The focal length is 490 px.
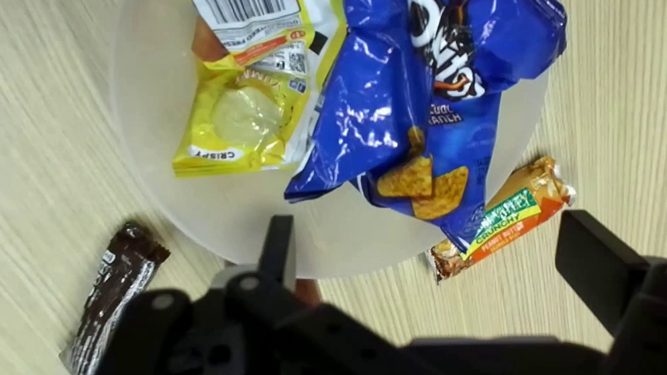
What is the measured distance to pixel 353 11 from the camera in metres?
0.19

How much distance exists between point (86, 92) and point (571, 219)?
0.837 feet

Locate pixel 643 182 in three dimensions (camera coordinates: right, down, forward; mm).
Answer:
(244, -4, 388)

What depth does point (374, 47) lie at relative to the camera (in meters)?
0.19

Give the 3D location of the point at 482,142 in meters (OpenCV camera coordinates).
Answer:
(0.065, -0.020, 0.214)

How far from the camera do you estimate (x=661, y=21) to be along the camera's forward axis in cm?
32.5

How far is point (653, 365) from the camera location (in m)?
0.08

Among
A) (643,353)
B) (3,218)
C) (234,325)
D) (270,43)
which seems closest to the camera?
(643,353)

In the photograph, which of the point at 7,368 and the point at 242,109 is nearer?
the point at 242,109

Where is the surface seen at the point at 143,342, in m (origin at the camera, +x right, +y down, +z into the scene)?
(-0.037, 0.030, 0.095)

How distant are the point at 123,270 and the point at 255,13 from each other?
192 millimetres

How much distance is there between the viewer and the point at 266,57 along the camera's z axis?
0.24 m

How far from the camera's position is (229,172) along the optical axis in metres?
0.26

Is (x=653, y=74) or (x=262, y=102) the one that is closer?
(x=262, y=102)

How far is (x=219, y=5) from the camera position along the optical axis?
20.8 centimetres

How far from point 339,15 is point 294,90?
5.2 centimetres

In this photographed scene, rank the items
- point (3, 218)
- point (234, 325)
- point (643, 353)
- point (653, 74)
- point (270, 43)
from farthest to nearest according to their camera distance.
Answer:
point (653, 74)
point (3, 218)
point (270, 43)
point (234, 325)
point (643, 353)

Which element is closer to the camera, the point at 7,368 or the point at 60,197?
the point at 60,197

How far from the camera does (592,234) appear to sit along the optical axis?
14.0 cm

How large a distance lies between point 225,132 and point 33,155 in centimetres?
12.7

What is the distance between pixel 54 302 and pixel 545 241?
37.0 cm

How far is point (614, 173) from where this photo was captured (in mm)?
379
